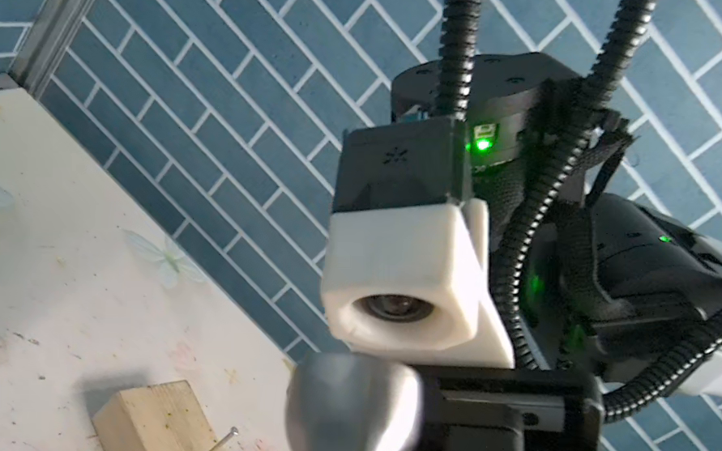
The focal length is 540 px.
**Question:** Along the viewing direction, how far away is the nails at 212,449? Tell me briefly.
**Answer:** About 41.8 centimeters from the camera.

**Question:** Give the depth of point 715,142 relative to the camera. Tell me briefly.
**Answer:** About 64.8 centimeters from the camera.

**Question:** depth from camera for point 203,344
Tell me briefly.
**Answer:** Point 203,344 sits about 56.5 centimeters away.

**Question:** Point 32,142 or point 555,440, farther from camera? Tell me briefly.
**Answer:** Point 32,142.

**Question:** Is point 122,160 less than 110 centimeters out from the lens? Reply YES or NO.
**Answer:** YES

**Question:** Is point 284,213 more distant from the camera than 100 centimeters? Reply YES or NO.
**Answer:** NO

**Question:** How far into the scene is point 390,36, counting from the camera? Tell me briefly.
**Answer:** It's about 63.9 centimeters away.

